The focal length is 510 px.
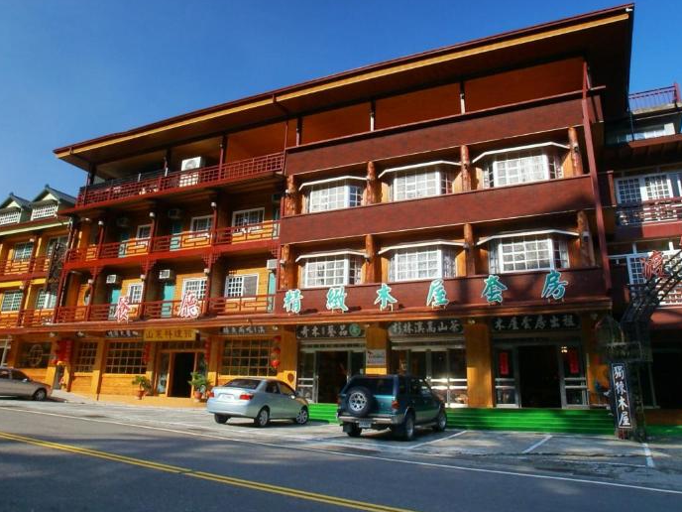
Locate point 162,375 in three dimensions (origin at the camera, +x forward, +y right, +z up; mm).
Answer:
(26837, -9052, -6019)

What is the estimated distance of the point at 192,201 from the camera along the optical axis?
2830 cm

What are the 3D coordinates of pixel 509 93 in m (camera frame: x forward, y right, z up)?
(23.58, 7.91, 7.63)

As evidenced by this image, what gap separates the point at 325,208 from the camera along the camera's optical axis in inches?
926

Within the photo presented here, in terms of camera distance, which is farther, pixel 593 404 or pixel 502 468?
pixel 593 404

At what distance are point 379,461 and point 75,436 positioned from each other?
22.1 ft

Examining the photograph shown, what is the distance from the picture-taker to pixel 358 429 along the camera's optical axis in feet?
50.2

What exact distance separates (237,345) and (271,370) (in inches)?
92.6

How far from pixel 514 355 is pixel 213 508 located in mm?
15582

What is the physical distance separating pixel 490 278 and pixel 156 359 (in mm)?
17637

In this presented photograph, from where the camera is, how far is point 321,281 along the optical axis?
22609 millimetres

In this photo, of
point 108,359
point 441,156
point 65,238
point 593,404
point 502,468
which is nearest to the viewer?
point 502,468

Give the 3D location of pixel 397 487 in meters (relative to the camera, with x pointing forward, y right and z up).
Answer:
(7.89, 0.87, -3.47)

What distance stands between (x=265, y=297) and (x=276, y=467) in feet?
51.1

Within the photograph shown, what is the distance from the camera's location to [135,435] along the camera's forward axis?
1304cm

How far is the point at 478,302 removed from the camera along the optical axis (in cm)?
1866

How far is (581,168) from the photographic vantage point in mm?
18697

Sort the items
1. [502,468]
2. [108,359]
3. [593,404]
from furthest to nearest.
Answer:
[108,359] → [593,404] → [502,468]

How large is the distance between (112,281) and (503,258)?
70.5 ft

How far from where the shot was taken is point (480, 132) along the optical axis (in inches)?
812

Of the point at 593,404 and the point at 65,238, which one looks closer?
the point at 593,404

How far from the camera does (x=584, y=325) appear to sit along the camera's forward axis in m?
18.0

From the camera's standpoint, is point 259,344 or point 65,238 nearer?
point 259,344
